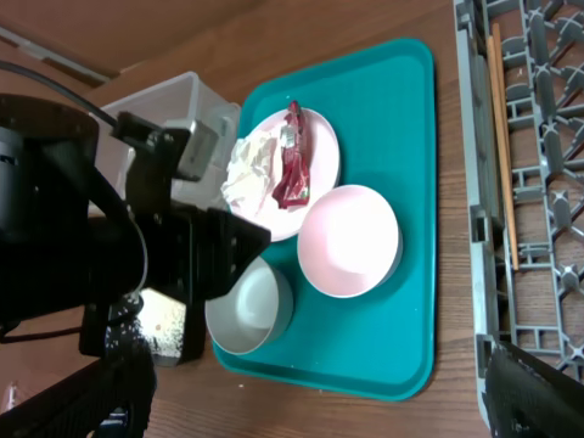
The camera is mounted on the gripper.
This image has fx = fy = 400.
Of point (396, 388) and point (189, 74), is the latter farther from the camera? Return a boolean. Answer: true
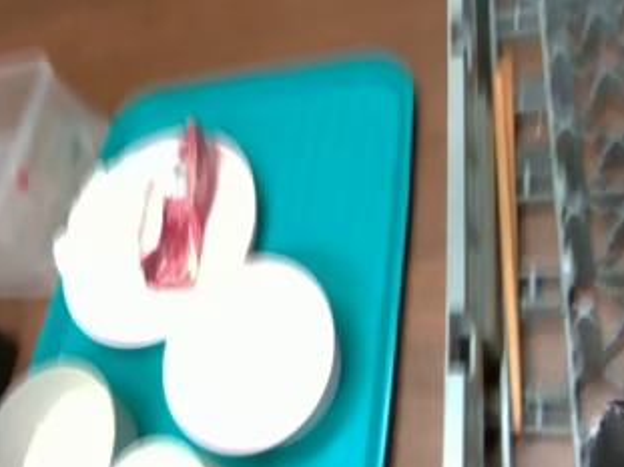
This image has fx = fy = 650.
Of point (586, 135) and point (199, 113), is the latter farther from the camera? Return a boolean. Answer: true
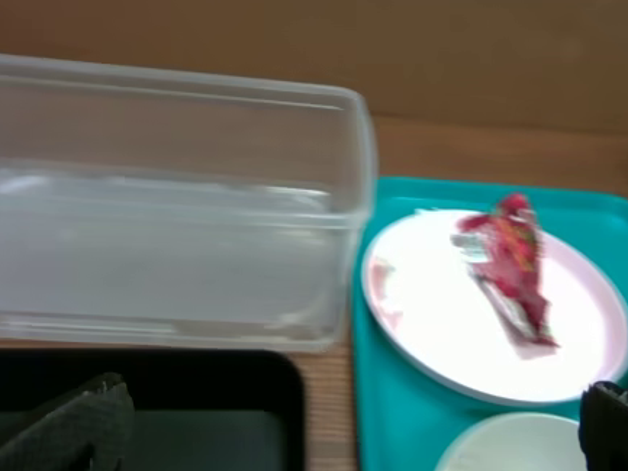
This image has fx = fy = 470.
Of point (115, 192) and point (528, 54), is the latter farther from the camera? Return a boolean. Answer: true
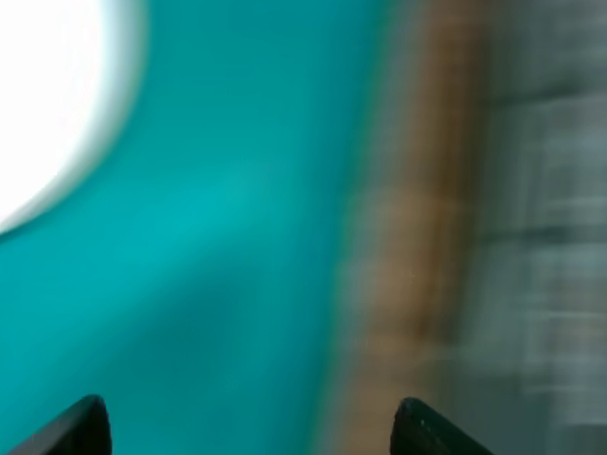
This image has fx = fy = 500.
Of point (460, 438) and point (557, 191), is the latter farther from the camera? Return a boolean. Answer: true
